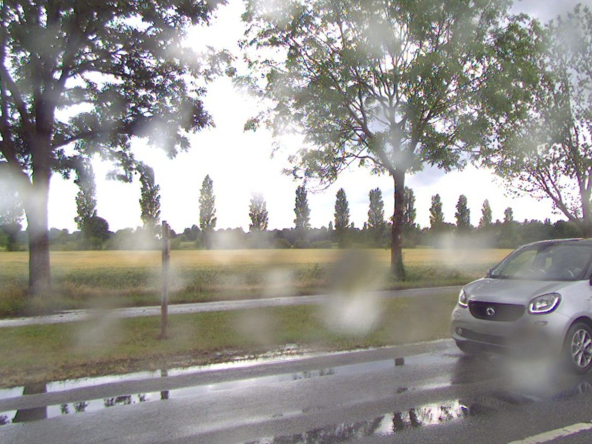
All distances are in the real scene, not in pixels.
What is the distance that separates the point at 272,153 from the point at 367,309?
10185 mm

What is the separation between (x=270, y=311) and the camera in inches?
429

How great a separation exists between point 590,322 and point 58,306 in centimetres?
1090

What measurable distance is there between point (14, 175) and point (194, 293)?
220 inches

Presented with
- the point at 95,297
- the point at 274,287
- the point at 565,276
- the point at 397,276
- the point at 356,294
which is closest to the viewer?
the point at 565,276

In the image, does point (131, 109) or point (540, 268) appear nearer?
point (540, 268)

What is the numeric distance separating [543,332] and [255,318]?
208 inches

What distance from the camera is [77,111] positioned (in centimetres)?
1416

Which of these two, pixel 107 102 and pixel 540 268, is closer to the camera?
pixel 540 268

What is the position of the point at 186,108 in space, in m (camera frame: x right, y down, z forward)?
(-3.20, -3.16, 14.93)

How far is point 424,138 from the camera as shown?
14923 millimetres

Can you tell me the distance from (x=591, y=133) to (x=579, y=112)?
5.56 m

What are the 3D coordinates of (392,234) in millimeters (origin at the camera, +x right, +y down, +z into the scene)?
(3933, 487, 21576)

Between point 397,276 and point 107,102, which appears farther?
point 397,276

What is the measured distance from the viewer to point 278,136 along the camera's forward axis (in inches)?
773

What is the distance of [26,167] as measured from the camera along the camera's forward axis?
13818mm

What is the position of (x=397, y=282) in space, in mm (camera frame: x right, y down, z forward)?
(3749, 2164, 19336)

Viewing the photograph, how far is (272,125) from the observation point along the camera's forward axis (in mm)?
19967

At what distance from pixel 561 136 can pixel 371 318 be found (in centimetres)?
2460

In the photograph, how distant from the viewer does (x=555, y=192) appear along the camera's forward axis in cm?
3026

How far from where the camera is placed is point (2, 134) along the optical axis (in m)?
13.2

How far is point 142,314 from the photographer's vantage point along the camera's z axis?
33.1ft

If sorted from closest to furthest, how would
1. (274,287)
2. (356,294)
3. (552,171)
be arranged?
1. (356,294)
2. (274,287)
3. (552,171)
